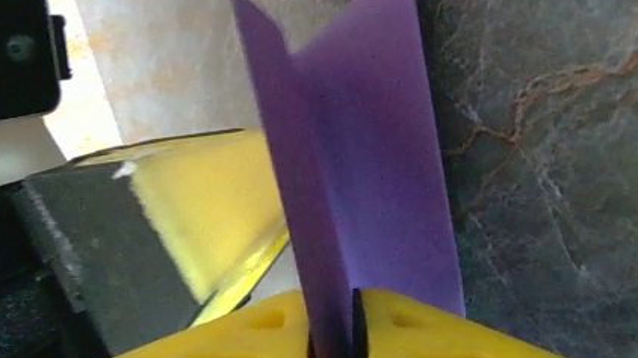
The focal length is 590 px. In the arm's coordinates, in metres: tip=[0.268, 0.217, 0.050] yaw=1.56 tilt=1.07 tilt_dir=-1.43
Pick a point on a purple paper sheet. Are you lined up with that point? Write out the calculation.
Purple paper sheet: at (343, 104)
Where the gripper would land, going straight down: (508, 238)
Error right in the image ≈ -0.042 m
Error up in the image ≈ 0.009 m
Image right, in the arm's axes = (cos(yaw), sin(yaw)) = (cos(1.56), sin(1.56)) = (0.011, 1.000)
Image up, in the arm's axes = (-sin(yaw), cos(yaw)) = (-1.000, 0.011)
Move = error right × image right + error up × image up = -0.042 × (0.011, 1.000) + 0.009 × (-1.000, 0.011) = (-0.009, -0.042) m
Target = tip + move = (0.268, 0.217) + (-0.009, -0.042) = (0.259, 0.175) m
Length of the move = √((-0.009)² + (-0.042)²) = 0.043 m
Lined up (within 0.02 m)? 0.043 ≥ 0.02, so no
